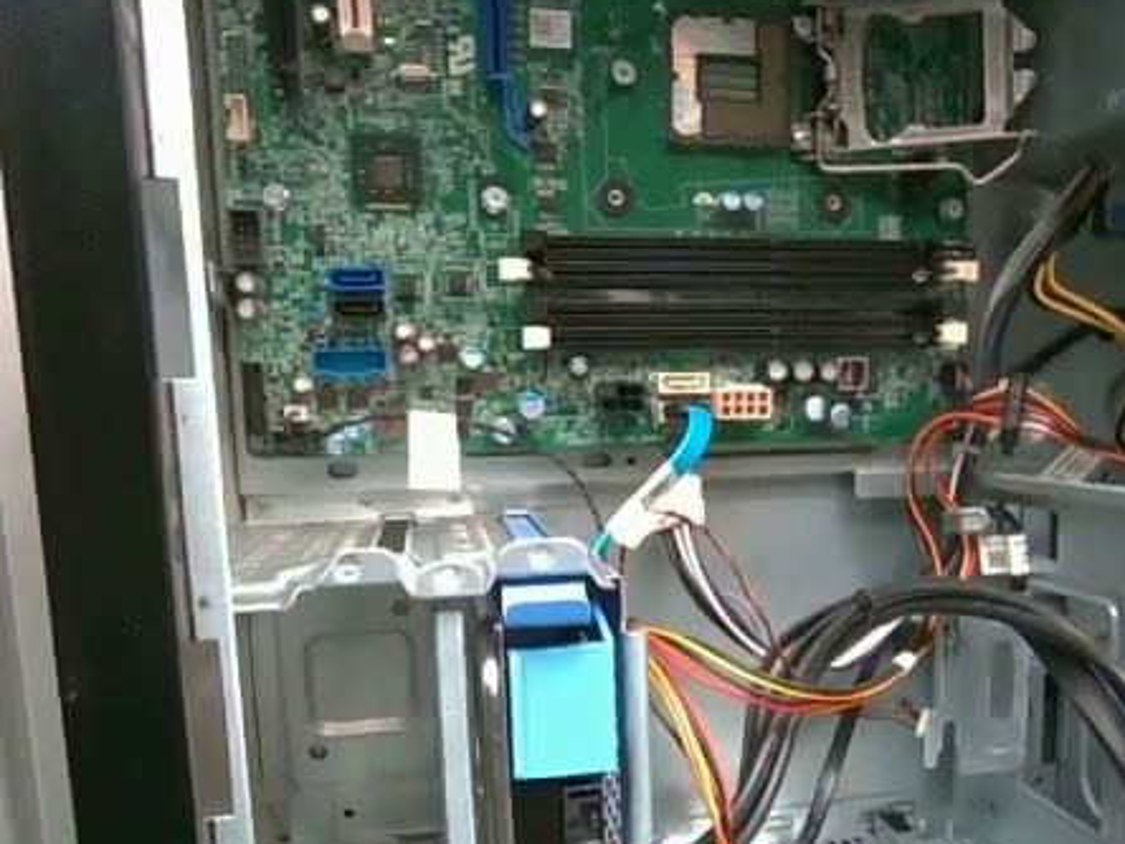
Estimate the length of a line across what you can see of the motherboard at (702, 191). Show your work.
Actual span ≈ 24.6 cm
Opposite edges: (224, 191), (966, 191)
Apparent span = 966 − 224 = 742 px
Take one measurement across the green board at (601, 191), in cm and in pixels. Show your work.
Actual span ≈ 24.3 cm
Opposite edges: (226, 191), (961, 191)
Apparent span = 961 − 226 = 735 px
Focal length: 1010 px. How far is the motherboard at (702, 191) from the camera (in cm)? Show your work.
Distance from the camera = focal length × actual span / apparent span = 1010 × 24.6 / 742 = 33.5 cm
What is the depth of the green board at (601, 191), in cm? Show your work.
Distance from the camera = focal length × actual span / apparent span = 1010 × 24.3 / 735 = 33.4 cm
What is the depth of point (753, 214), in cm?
33.7
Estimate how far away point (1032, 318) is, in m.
0.374
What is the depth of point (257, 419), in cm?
31.0
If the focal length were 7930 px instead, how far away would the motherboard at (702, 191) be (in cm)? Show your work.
Distance from the camera = focal length × actual span / apparent span = 7930 × 24.6 / 742 = 262.9 cm
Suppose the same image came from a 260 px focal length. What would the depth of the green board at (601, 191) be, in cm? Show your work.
Distance from the camera = focal length × actual span / apparent span = 260 × 24.3 / 735 = 8.6 cm
